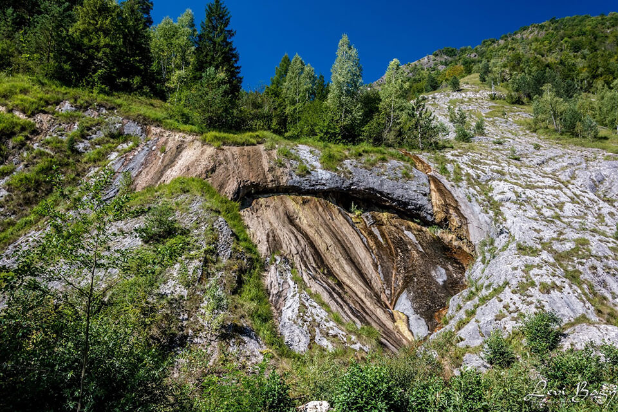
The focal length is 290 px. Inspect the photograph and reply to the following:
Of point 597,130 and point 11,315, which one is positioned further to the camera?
point 597,130

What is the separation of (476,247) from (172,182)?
17790mm

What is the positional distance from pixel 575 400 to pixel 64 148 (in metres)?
22.6

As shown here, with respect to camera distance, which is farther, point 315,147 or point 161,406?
point 315,147

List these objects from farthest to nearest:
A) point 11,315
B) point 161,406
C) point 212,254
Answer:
point 212,254
point 161,406
point 11,315

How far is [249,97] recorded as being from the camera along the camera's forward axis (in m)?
27.1

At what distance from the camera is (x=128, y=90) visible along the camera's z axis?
79.9ft

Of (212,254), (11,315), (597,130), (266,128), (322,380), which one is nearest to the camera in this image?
(11,315)

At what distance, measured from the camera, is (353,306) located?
13.9 meters

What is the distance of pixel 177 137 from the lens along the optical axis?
18.3 meters

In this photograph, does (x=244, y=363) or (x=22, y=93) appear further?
(x=22, y=93)

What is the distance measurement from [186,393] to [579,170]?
26.4m

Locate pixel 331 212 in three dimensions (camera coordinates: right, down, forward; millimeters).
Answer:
(1397, 385, 18500)

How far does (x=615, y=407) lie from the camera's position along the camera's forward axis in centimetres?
559

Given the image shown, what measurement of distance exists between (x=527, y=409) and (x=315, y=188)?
555 inches

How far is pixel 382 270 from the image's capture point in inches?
677

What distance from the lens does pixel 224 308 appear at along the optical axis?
10.6 metres

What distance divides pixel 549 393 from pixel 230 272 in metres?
10.6

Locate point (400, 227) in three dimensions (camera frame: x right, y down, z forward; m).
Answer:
(5.96, 1.41, 19.23)

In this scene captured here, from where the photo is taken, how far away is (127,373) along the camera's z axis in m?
6.18

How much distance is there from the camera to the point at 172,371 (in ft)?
28.8

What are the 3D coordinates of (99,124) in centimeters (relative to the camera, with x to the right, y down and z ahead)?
(-1271, -494, 1784)

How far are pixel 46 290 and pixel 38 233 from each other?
972 cm
